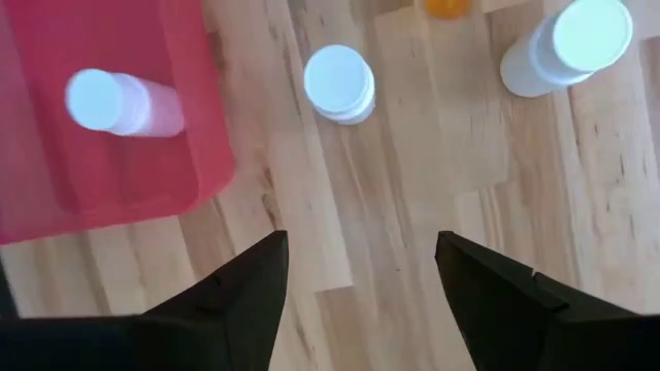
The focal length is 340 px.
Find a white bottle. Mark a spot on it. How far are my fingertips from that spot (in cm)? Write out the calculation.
Where the fingertips would meet: at (368, 242), depth ~ 10.9 cm
White bottle: at (581, 39), depth ~ 16.1 cm
Forward = object depth - fingertip depth = 16.1 - 10.9 = 5.2 cm
Right of the fingertips ~ 10.9 cm
Down from the fingertips ~ -9.0 cm
Distance = sqrt(forward**2 + right**2 + down**2) = sqrt(5.2**2 + 10.9**2 + (-9.0)**2) = 15.1 cm
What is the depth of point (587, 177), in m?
0.232
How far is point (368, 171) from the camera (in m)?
0.252
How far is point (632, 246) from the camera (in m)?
0.233
